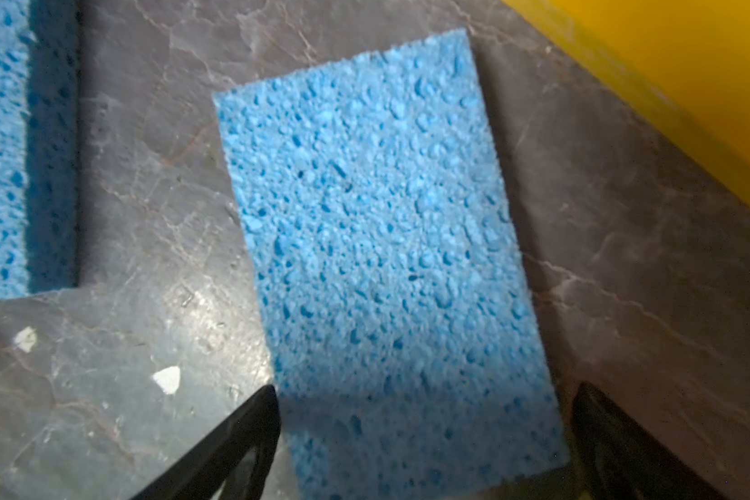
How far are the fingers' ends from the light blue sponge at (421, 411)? Around 9 mm.
